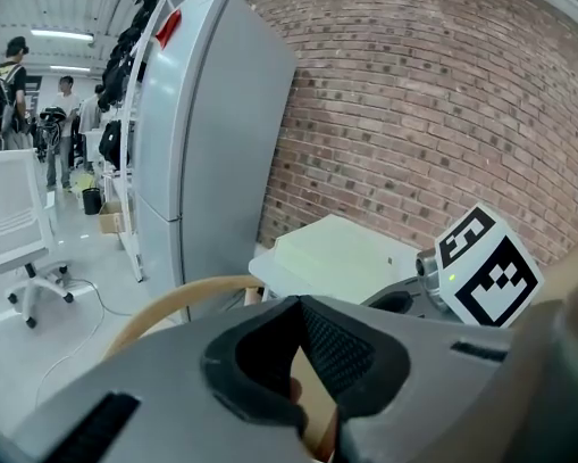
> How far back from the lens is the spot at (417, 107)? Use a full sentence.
The spot at (417, 107) has a depth from the camera of 51.8cm.
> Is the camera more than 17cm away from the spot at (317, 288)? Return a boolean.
true
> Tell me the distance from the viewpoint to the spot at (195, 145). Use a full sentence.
The camera sees the spot at (195, 145) at a depth of 48.8cm.
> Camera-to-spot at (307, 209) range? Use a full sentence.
The distance between the lens and the spot at (307, 209) is 93.0cm.
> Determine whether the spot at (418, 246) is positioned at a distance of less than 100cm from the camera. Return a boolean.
true
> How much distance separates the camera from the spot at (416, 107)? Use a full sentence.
In this image, the depth of the spot at (416, 107) is roughly 52.0cm.
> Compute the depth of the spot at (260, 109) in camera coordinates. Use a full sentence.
Along the camera's viewing axis, the spot at (260, 109) is 64.0cm out.
